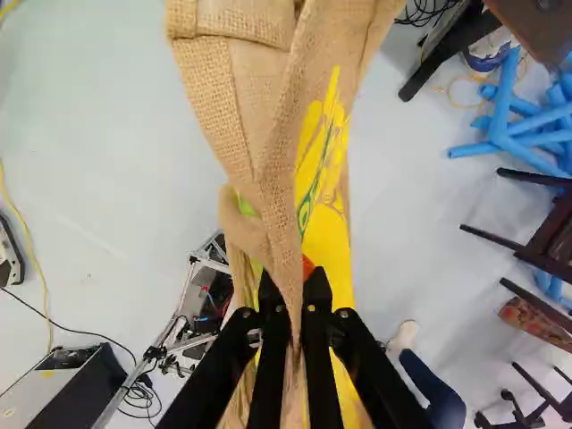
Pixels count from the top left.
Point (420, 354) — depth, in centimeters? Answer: I'd estimate 156.9 centimeters.
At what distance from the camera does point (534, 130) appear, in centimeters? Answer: It's roughly 101.2 centimeters from the lens.
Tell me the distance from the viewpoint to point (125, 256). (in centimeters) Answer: The camera is 131.2 centimeters from point (125, 256).
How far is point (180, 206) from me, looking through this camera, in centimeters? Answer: Looks like 123.8 centimeters.
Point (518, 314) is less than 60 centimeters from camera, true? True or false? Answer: false
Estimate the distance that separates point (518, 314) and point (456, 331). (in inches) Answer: Estimated: 15.5 inches.
